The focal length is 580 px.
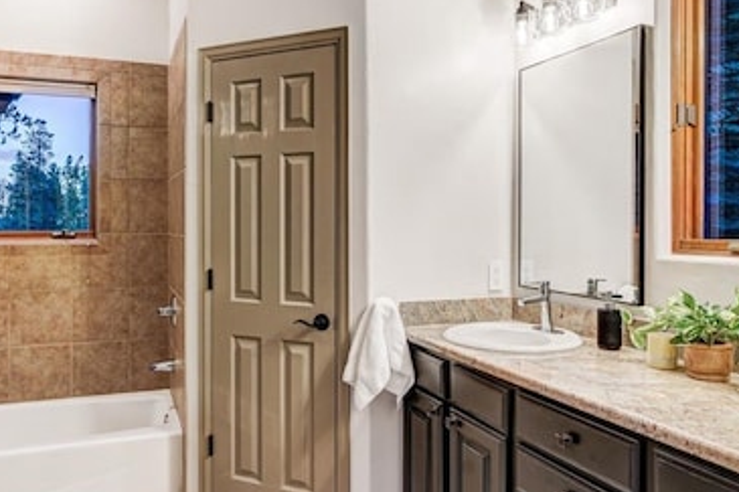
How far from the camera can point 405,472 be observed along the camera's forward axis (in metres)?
2.43

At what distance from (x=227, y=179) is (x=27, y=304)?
1547 mm

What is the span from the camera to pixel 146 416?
3.34m

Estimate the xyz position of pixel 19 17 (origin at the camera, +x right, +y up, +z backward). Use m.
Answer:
(-1.95, 1.27, -3.08)

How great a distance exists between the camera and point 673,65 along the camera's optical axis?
6.86ft

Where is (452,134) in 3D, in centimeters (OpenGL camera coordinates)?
(35, 49, -255)

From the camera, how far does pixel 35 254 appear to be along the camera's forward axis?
316 cm

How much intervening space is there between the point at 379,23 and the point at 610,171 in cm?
107

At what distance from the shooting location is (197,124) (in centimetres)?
258

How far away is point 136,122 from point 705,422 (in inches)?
123

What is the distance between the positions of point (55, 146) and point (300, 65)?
179 centimetres

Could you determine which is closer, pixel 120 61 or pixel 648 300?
pixel 648 300

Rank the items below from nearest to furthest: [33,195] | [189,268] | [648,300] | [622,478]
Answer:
[622,478] < [648,300] < [189,268] < [33,195]

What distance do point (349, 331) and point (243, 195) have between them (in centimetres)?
75

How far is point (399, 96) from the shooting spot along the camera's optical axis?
94.7 inches

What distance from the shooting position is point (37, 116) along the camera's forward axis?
3235mm

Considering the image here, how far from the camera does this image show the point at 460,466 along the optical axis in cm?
206

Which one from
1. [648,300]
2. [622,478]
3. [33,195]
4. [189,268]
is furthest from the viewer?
[33,195]

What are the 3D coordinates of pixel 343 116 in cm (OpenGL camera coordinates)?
(-11, 53, -235)

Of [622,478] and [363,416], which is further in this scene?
[363,416]

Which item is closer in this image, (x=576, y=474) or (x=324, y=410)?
(x=576, y=474)

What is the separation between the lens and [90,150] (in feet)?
10.9

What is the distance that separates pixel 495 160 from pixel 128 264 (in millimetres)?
2162
